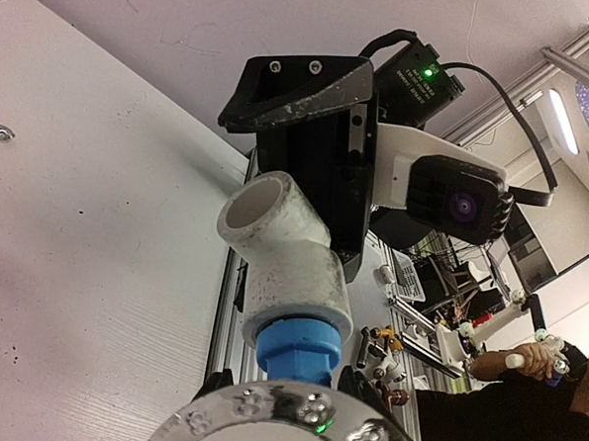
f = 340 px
is the camera less than 20 cm away from the spot at x=205, y=277
Write 1 for yes and 0 for no.
=> 0
Compute the norm of the vector from the spot at x=205, y=277 to the spot at x=339, y=411. I need it in cm. Tell me briefly.
=> They're about 47.1 cm apart.
I'd like to know the distance between the spot at x=411, y=350 and the spot at x=422, y=391. I need it in cm. Tell me briefly.
=> Best guess: 14.8 cm.
